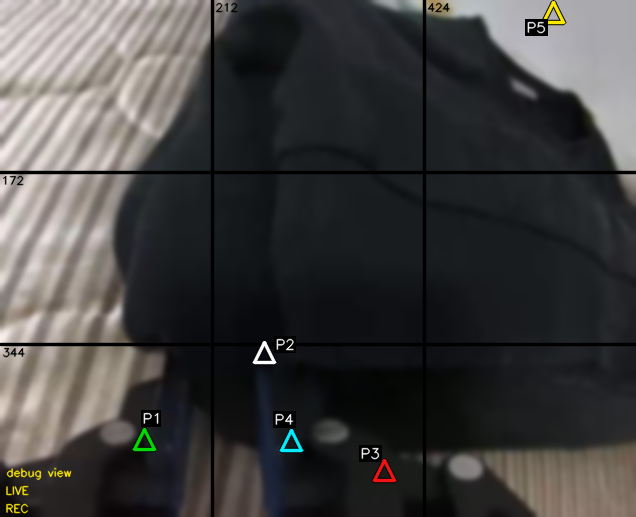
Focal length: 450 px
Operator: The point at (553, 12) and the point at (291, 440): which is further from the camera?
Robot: The point at (553, 12).
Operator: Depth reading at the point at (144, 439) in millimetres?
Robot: 74 millimetres.
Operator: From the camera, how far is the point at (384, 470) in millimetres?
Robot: 72 millimetres.
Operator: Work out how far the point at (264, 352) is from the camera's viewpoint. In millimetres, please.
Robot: 104 millimetres.
